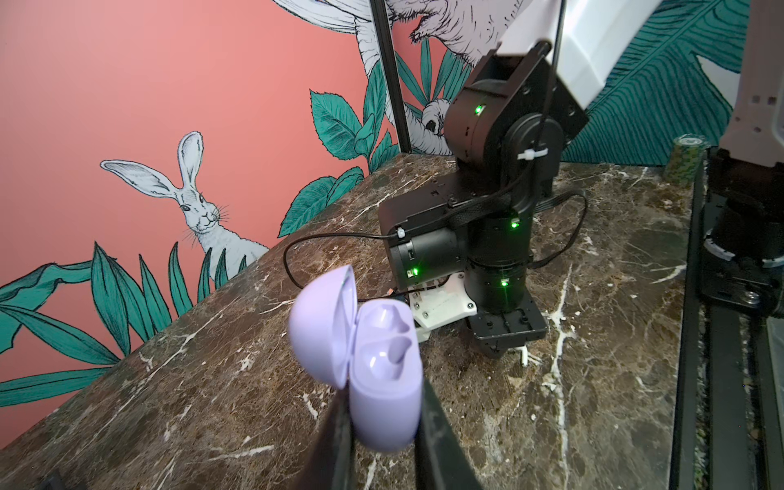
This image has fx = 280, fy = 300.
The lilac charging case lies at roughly 70 millimeters from the camera.
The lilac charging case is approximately 29 millimeters in width.
